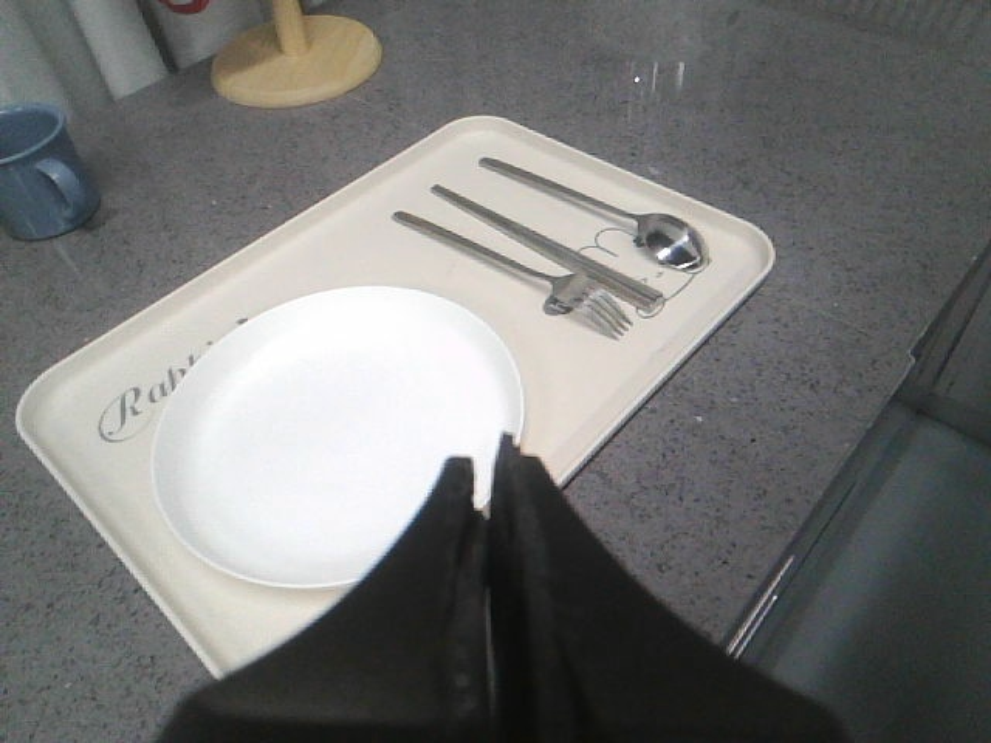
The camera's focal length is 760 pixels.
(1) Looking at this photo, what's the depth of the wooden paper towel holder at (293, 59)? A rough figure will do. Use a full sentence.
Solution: The scene depth at the wooden paper towel holder at (293, 59) is 693 mm.
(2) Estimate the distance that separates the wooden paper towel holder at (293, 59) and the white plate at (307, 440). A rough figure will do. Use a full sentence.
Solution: The segment joining the wooden paper towel holder at (293, 59) and the white plate at (307, 440) has a length of 436 mm.
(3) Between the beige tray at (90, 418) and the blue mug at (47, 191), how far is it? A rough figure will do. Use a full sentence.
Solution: Measured point to point, the blue mug at (47, 191) and the beige tray at (90, 418) are 191 mm apart.
